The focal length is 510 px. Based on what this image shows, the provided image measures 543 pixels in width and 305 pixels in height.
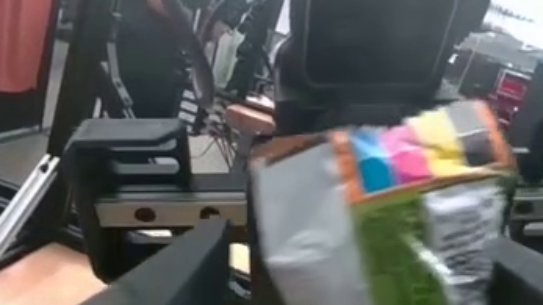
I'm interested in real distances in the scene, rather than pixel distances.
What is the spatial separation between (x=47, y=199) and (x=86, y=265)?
0.10 metres

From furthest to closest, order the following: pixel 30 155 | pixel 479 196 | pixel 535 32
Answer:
pixel 535 32
pixel 30 155
pixel 479 196

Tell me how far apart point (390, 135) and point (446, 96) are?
78mm

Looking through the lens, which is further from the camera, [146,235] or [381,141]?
[146,235]

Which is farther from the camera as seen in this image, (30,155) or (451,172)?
(30,155)

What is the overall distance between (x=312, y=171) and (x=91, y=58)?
0.57 meters

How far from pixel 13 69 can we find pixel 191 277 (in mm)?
3224

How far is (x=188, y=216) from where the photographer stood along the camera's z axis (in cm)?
15.7

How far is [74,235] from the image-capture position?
0.66 m

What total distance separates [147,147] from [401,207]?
98 millimetres

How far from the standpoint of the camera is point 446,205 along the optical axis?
0.268ft

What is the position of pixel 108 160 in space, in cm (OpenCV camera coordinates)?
(-5.0, 0.2, 15.7)

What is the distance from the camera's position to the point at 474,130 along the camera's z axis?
85 millimetres

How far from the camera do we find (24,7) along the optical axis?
2.80 m

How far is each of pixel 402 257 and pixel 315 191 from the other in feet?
0.06

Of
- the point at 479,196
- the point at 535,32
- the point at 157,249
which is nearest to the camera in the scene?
the point at 479,196

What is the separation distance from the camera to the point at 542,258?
8.1cm

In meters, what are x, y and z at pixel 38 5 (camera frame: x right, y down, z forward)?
(-1.311, -0.830, 2.897)

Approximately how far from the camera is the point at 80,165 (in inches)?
6.10

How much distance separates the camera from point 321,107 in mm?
162

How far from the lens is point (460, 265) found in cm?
8.3

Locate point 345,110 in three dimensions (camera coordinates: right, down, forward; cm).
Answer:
(2.4, -1.4, 16.0)

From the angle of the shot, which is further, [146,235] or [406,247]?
[146,235]
